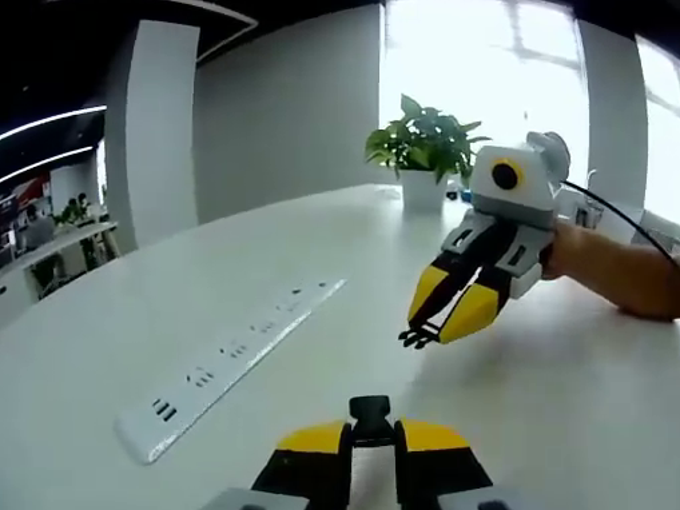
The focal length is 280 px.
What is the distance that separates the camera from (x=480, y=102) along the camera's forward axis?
1816 mm

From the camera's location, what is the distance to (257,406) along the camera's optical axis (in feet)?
0.558

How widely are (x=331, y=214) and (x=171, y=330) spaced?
0.597 meters

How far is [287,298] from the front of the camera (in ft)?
1.067

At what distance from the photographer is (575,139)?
1507mm

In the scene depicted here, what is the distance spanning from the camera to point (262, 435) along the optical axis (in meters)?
0.146

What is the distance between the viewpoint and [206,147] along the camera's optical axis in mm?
2972

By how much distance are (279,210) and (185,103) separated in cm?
203.7

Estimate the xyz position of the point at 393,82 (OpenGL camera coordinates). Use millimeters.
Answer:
(414, 1505, -2081)

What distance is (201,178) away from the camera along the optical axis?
3133 millimetres

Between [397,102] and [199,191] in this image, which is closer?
[397,102]

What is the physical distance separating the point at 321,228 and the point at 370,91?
2002mm

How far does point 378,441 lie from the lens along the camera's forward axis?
10.4 cm

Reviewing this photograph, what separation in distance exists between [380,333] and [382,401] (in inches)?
5.03

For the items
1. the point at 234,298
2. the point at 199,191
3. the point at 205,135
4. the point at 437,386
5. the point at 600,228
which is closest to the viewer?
the point at 437,386

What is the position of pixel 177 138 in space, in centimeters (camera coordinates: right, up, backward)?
(-143.9, 106.3, -204.4)

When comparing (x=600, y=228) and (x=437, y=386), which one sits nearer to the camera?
(x=437, y=386)

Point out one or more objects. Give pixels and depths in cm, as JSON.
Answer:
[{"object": "black buckle socket", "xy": [370, 413], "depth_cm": 11.8}, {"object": "long white power strip", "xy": [233, 362], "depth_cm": 21.6}, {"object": "white table", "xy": [567, 409], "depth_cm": 13.4}, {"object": "potted plant", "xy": [426, 143], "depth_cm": 74.5}]
